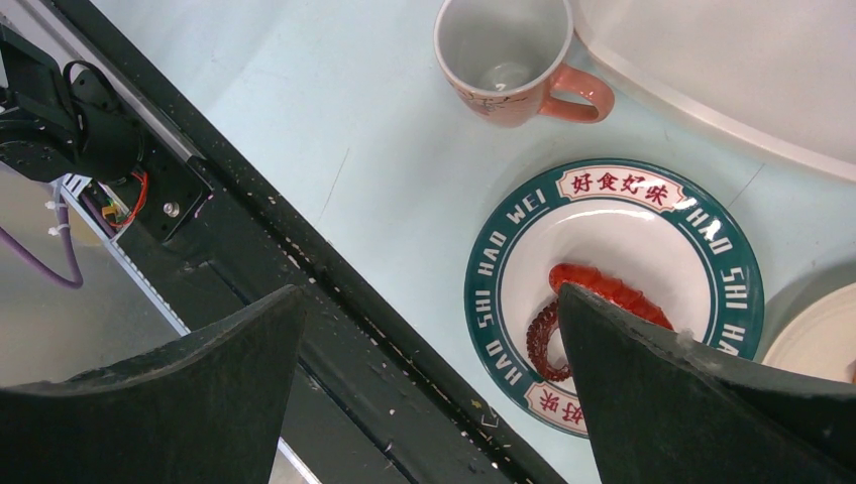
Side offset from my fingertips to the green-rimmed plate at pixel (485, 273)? Right: 4.1 cm.
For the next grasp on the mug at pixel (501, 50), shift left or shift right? Right.
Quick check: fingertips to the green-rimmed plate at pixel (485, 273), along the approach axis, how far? Roughly 11.1 cm.
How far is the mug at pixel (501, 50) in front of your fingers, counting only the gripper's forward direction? Roughly 24.1 cm.
